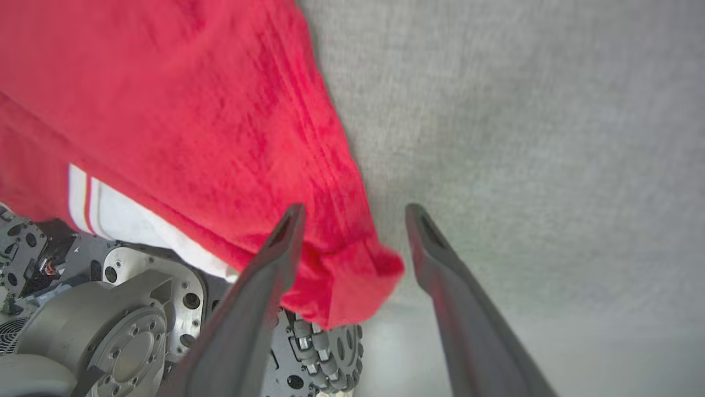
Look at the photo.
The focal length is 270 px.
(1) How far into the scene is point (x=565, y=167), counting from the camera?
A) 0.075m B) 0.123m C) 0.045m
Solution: B)
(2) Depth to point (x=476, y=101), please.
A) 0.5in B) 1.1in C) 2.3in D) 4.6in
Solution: D)
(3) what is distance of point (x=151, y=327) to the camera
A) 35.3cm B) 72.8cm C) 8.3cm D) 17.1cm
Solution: A)
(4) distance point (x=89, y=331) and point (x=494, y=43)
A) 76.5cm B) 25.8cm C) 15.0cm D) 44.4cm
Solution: D)
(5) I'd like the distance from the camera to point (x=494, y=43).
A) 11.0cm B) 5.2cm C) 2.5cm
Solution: A)
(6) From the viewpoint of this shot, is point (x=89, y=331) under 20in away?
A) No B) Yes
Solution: B)
